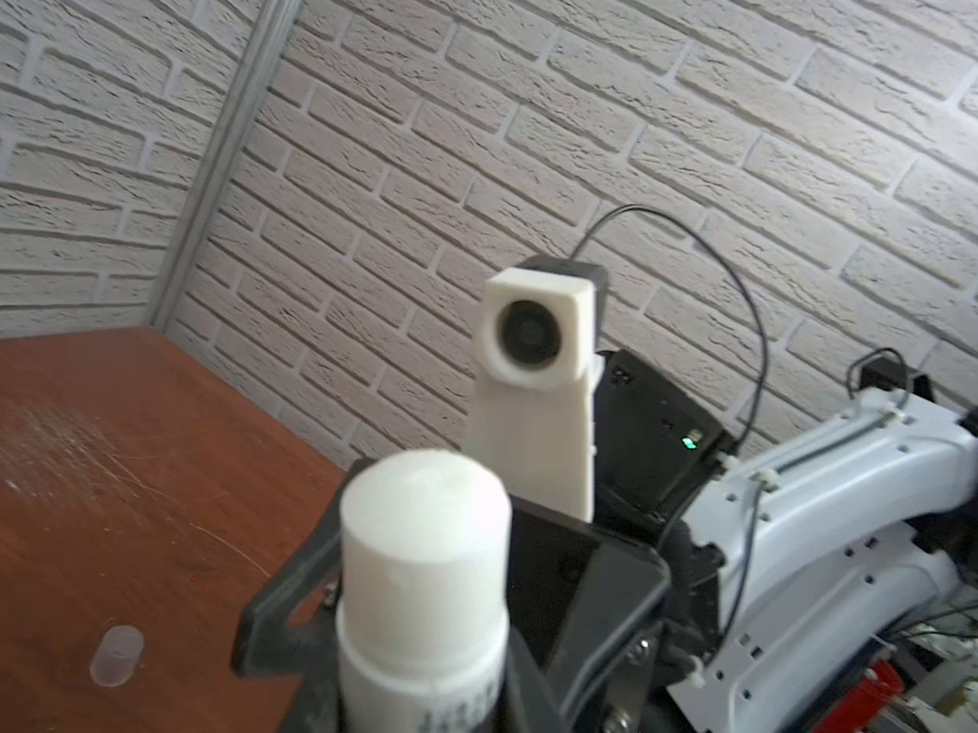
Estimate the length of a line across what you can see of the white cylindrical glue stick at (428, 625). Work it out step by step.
Physical size: about 2.5 cm
Edges: (336, 623), (507, 627)
Size in pixels = sqrt((507 - 336)^2 + (627 - 623)^2) = 171 px
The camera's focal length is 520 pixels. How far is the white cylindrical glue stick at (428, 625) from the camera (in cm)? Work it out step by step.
Depth = focal length * physical size / size in pixels = 520 * 2.5 / 171 = 7.6 cm
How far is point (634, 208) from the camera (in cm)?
64.1
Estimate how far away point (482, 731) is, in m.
0.076
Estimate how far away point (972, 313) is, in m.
0.570
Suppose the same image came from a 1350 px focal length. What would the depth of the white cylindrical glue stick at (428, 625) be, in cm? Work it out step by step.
Depth = focal length * physical size / size in pixels = 1350 * 2.5 / 171 = 19.7 cm
